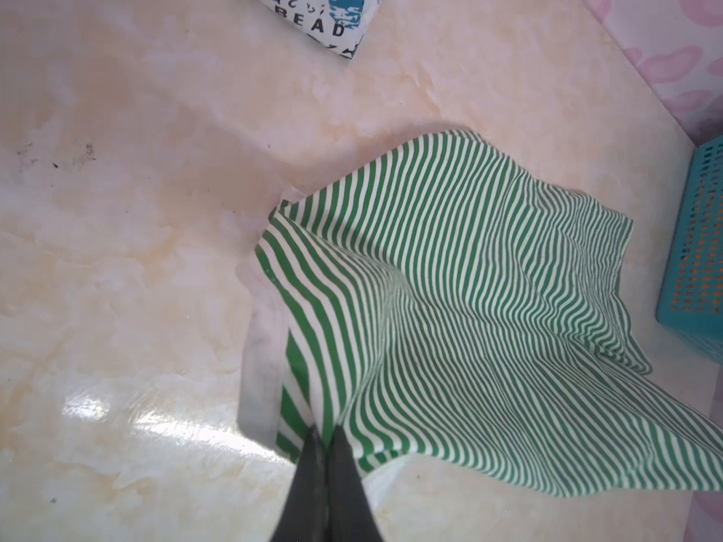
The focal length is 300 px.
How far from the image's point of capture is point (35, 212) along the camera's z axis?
0.546ft

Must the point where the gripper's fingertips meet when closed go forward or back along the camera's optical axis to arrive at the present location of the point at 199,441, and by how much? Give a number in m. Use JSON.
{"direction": "forward", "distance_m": 0.121}

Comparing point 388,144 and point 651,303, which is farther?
point 651,303

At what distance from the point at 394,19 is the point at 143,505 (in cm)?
42.5

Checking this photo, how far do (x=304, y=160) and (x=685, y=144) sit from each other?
2.061ft

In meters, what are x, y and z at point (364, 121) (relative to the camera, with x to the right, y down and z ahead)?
(0.001, -0.125, 0.273)

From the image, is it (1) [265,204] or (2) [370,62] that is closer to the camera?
(1) [265,204]

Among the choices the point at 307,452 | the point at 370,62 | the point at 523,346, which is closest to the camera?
the point at 307,452

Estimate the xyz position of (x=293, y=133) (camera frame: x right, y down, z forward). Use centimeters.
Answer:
(-5.6, -10.5, 24.3)

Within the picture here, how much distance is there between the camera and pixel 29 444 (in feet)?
0.548

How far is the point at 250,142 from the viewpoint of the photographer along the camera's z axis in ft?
0.745

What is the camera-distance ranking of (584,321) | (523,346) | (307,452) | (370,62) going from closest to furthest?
(307,452), (370,62), (523,346), (584,321)

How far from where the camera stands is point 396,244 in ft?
0.919

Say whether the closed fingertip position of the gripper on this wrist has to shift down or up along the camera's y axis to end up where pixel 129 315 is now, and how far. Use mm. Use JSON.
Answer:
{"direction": "up", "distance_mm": 22}

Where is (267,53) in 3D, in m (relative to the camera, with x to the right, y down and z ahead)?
(-0.075, -0.161, 0.232)

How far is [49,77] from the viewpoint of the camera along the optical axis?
168mm

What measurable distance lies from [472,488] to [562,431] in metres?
0.107

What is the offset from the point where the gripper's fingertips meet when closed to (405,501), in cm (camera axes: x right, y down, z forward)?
(5.3, 15.8, 20.9)

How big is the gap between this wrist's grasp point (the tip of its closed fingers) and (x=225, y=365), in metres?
0.159

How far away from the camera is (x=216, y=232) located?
0.217 m

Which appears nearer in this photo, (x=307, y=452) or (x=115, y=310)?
(x=307, y=452)

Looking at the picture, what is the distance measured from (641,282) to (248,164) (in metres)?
0.560

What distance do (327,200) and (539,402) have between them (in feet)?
0.926

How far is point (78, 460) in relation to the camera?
7.06 inches

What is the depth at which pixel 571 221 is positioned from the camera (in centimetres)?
39.2

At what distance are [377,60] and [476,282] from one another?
218 mm

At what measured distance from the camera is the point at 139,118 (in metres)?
0.192
